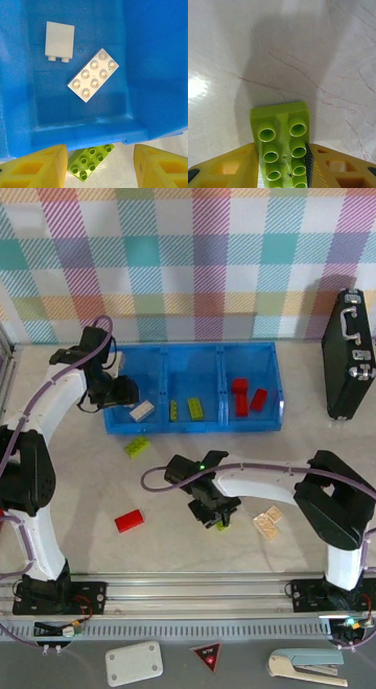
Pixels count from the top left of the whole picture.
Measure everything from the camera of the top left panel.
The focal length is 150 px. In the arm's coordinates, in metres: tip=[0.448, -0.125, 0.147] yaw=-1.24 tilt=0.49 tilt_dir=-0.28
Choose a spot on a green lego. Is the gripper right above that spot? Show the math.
Green lego: at (90, 161)
Where the gripper would land: (73, 116)
Error right in the picture ~ 0.019 m
Error up in the picture ~ -0.059 m
Picture right, in the arm's axes = (cos(yaw), sin(yaw)) = (cos(-1.24), sin(-1.24)) = (0.325, -0.946)
Picture up, in the arm's axes = (-sin(yaw), cos(yaw)) = (0.946, 0.325)
Move = error right * picture right + error up * picture up = 0.019 * (0.325, -0.946) + (-0.059) * (0.946, 0.325) = (-0.050, -0.037) m
Goal = tip + move = (0.448, -0.125) + (-0.050, -0.037) = (0.398, -0.162) m
Length of the move = sqrt((-0.050)**2 + (-0.037)**2) = 0.062 m
Lined up (within 0.02 m)? 0.062 >= 0.02, so no
